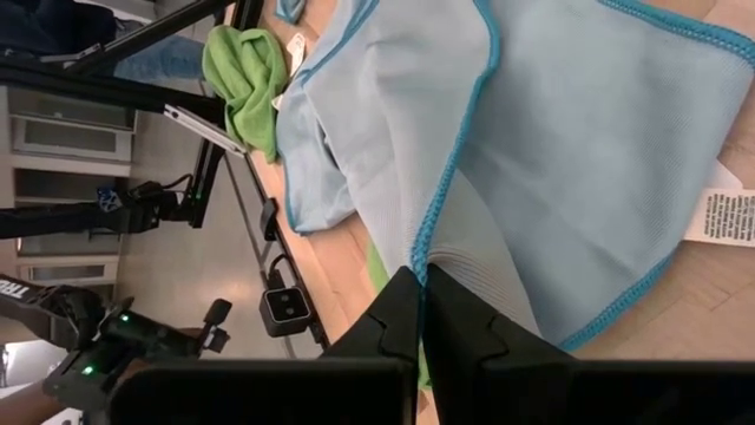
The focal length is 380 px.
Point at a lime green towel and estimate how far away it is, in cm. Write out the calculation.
Location: (242, 58)
Endpoints: (237, 141), (249, 29)
Size in pixels = √((249 − 237)² + (141 − 29)²) = 113 px
Real size ≈ 16.3 cm
Depth = focal length × real size / size in pixels = 380 × 16.3 / 113 = 54.8 cm
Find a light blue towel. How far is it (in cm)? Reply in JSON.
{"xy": [514, 139], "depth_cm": 23.0}
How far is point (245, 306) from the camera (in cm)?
280.2
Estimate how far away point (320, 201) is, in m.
0.41
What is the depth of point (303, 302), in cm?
43.4
